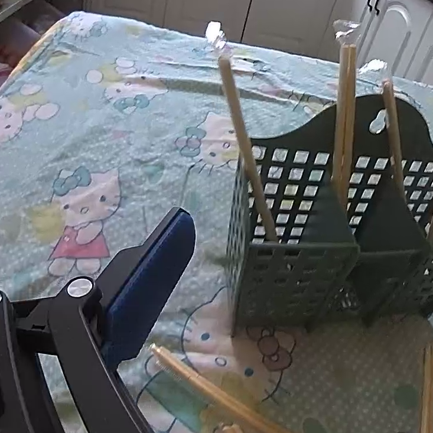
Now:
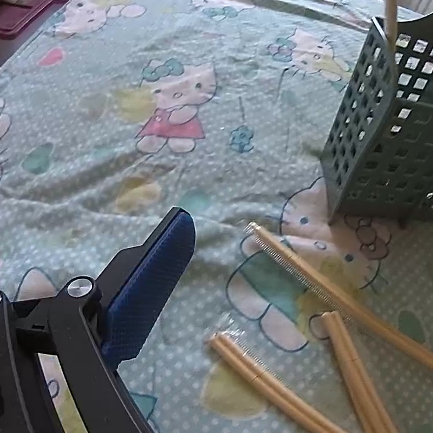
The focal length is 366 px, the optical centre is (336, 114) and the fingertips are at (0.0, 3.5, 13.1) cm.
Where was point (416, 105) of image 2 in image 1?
[277, 248]
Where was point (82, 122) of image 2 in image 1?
[2, 245]
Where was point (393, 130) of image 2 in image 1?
[259, 268]
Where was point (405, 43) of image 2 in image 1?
[283, 157]
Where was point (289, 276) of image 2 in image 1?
[190, 394]
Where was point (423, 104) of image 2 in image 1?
[286, 244]
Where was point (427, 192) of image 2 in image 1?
[330, 298]
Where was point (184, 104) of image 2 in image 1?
[89, 221]
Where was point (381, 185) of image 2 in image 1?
[272, 303]
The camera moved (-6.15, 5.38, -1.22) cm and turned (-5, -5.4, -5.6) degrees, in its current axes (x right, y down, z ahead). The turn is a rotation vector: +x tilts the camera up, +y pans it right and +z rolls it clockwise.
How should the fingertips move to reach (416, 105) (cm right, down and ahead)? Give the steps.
Same point in image 1: (277, 248)
Lens distortion: small
Corrected for the turn = (277, 248) rotated by (5, 5.4, 5.6) degrees = (302, 207)
Shift in x = 302 - 416 = -114 px
Pixels from centre = 302 - 336 = -34 px
Depth = (focal length * move right - pixels from centre * move ahead) / shift = (366 * (-6.15) - (-34) * (-1.22)) / (-114) = (-2250.9 - 41.48) / (-114) = -2292.38 / (-114) = 20.1 cm
Right of the camera = (x - centre x) * depth / focal length = (416 - 336) * 20.1 / 366 = 4.4 cm
Down from the camera = (y - centre y) * depth / focal length = (105 - 114) * 20.1 / 366 = -0.5 cm
Offset = (right, down, depth) - fingertips = (4.4, -0.5, 20.1) - (0.0, 3.5, 13.1) = (4.4, -4.0, 7.0) cm
If I closed now, would that point be between the fingertips? no
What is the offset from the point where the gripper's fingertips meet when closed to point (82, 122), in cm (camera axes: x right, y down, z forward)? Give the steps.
Same point in image 1: (2, 245)
Lens distortion: too large to triangulate
Depth by eye ~ 22.0 cm
Right of the camera ~ -18.6 cm
Down from the camera ~ 0.6 cm
Offset = (right, down, depth) - fingertips = (-18.6, 0.6, 22.0) - (0.0, 3.5, 13.1) = (-18.6, -2.9, 8.9) cm
If I closed now, would that point be between the fingertips? no
